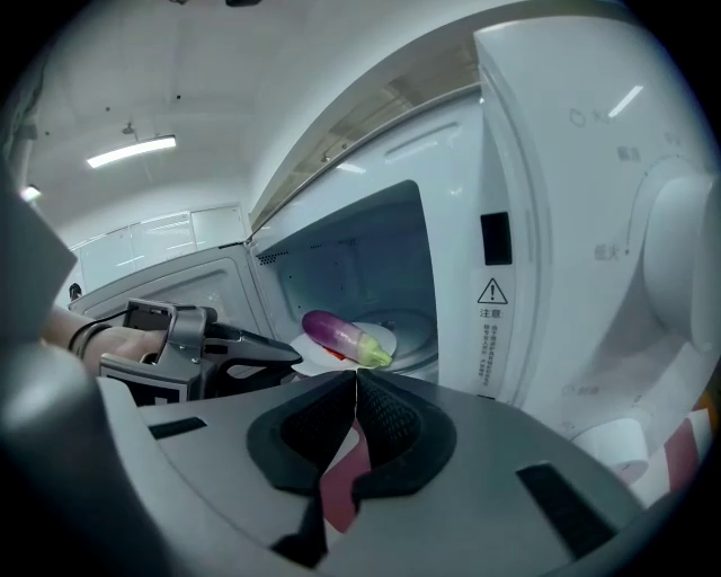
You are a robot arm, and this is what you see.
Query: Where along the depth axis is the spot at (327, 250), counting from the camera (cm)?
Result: 39.3 centimetres
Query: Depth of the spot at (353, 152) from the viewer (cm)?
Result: 9.2 centimetres
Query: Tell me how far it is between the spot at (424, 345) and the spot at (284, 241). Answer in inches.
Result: 9.1 inches
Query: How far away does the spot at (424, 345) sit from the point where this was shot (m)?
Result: 0.217 metres
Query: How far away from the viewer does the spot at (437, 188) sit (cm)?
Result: 7.1 centimetres
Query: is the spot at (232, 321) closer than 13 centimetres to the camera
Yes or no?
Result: no
